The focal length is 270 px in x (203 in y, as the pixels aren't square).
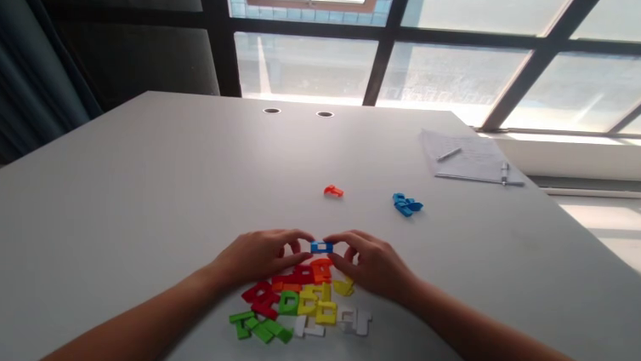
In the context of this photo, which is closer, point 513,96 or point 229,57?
point 229,57

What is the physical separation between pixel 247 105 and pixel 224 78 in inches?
29.08

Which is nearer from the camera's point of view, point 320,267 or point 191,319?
point 191,319

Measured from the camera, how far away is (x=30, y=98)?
1.290m

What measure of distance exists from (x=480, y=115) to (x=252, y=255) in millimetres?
1928

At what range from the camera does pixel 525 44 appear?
148.1 cm

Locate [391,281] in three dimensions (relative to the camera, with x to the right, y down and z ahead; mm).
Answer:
(92, 176, 343)

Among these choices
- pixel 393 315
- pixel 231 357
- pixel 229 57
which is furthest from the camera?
pixel 229 57

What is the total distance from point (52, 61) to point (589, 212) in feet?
9.646

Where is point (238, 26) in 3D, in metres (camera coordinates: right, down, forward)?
(-0.386, -0.951, 1.291)

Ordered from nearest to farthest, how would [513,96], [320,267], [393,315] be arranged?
[393,315] → [320,267] → [513,96]

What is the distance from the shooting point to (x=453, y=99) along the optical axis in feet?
5.490

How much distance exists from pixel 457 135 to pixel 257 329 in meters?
0.888

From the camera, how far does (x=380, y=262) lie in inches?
13.87

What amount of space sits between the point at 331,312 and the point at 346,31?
1536 mm

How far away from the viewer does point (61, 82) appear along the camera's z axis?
1.310 m

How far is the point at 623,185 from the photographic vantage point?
2.022 m

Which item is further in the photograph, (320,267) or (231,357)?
(320,267)

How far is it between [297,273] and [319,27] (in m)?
1.480

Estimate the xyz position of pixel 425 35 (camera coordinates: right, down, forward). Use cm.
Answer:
(50.3, -93.1, 139.1)

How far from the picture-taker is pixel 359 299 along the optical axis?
353mm

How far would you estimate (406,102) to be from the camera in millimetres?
1662

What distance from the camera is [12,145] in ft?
4.947
